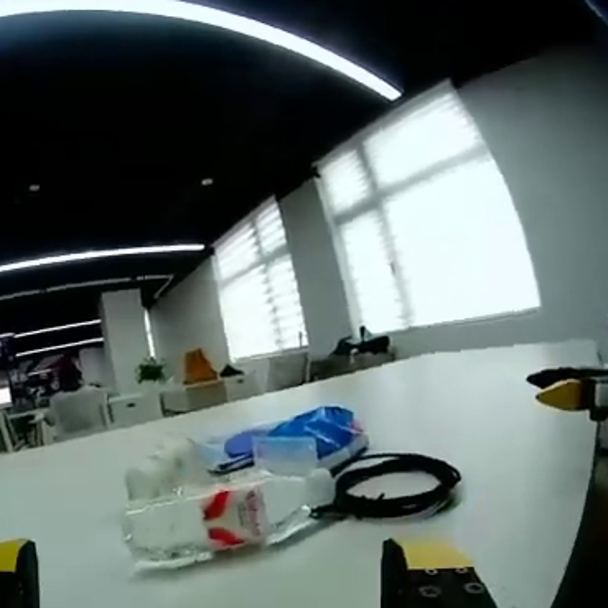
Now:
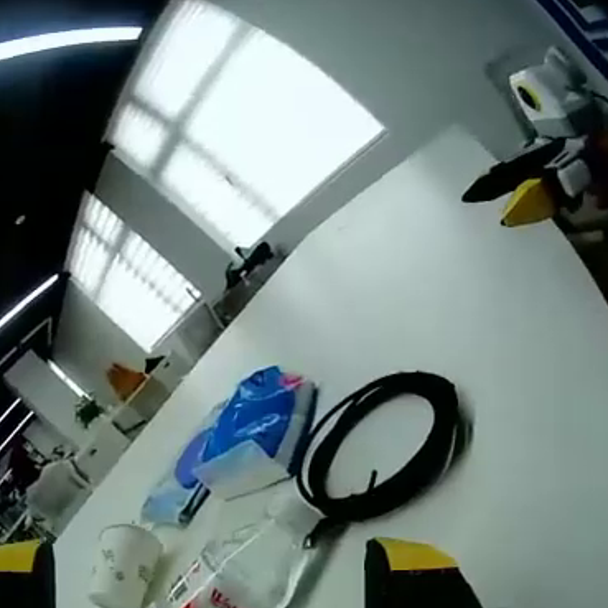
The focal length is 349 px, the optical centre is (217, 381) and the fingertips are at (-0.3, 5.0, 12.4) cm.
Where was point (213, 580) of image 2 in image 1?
[253, 486]
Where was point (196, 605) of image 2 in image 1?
[234, 494]
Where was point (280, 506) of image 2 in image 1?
[319, 474]
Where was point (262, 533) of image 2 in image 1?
[298, 480]
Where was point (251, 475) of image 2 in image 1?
[294, 465]
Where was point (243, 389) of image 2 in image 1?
[322, 410]
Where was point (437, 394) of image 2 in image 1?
[446, 479]
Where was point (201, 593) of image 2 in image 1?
[242, 489]
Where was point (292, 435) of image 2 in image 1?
[338, 456]
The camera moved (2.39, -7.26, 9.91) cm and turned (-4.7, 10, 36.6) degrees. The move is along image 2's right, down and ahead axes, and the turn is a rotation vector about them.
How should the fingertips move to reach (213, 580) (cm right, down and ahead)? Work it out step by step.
Same point in image 1: (253, 486)
Lens distortion: too large to triangulate
Estimated depth ≈ 17.4 cm
Right of the camera ≈ -0.2 cm
Down from the camera ≈ 11.2 cm
From the fingertips = (right, down, depth) − fingertips = (-0.2, 11.2, 17.4) − (-0.3, 5.0, 12.4) = (0.1, 6.2, 5.0) cm
Would closing now pinch that exact spot? no
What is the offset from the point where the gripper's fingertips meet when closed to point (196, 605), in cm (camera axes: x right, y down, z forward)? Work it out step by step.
Same point in image 1: (234, 494)
Lens distortion: too large to triangulate
Estimated depth ≈ 16.7 cm
Right of the camera ≈ -1.1 cm
Down from the camera ≈ 12.6 cm
From the fingertips = (right, down, depth) − fingertips = (-1.1, 12.6, 16.7) − (-0.3, 5.0, 12.4) = (-0.8, 7.6, 4.3) cm
Would closing now pinch that exact spot? no
